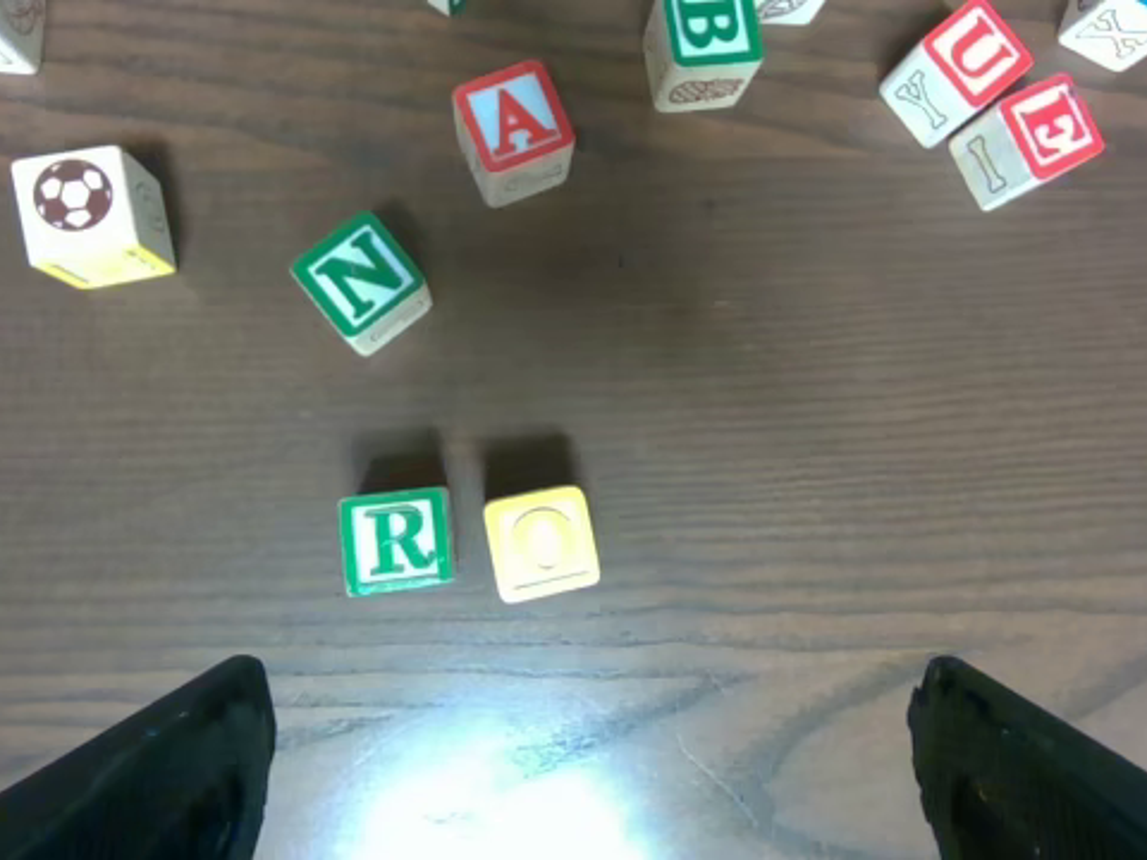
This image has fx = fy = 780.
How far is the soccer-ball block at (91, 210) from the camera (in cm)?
23.2
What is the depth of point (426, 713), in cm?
24.9
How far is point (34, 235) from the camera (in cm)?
21.7
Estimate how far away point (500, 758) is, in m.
0.251
